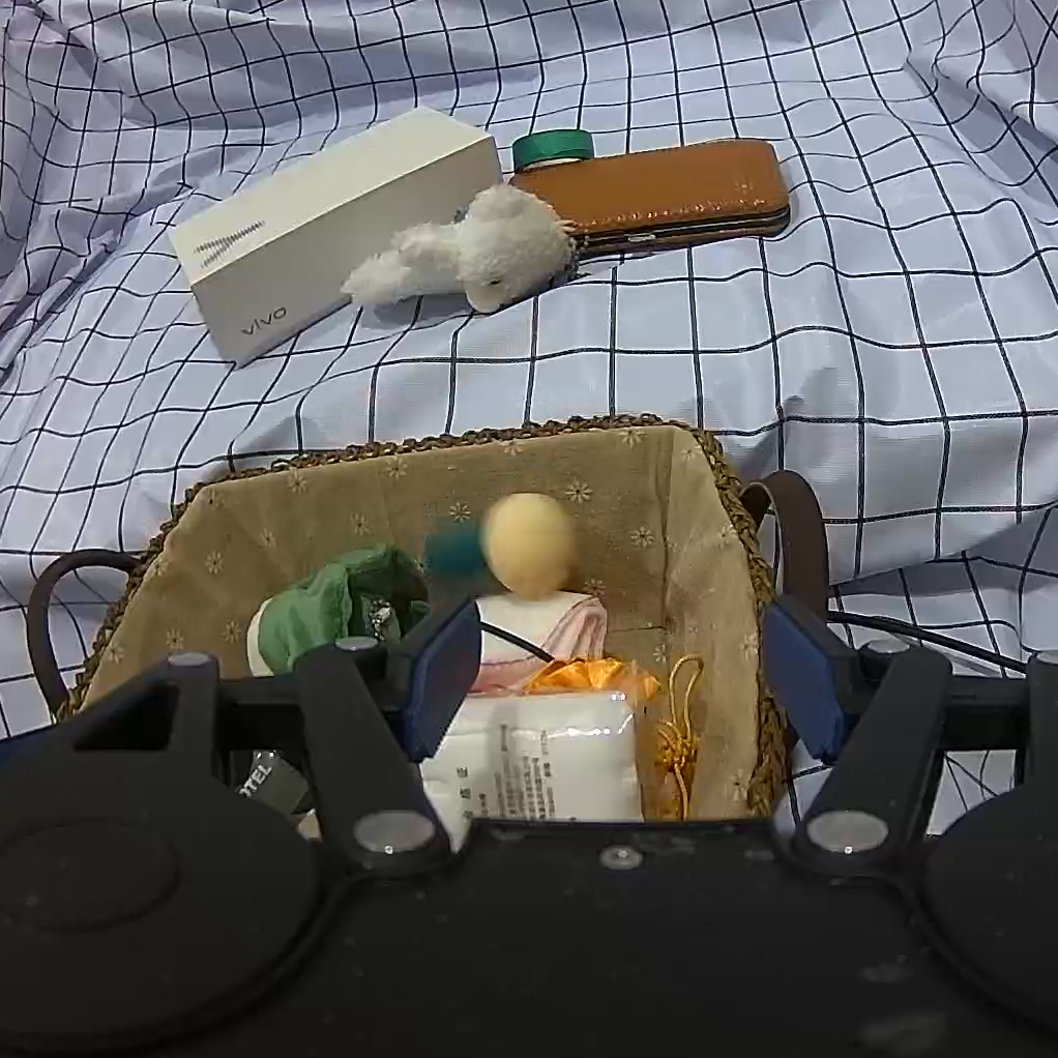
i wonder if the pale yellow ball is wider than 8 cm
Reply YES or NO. NO
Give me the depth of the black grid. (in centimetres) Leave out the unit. 31.0
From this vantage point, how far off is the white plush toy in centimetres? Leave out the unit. 33.8
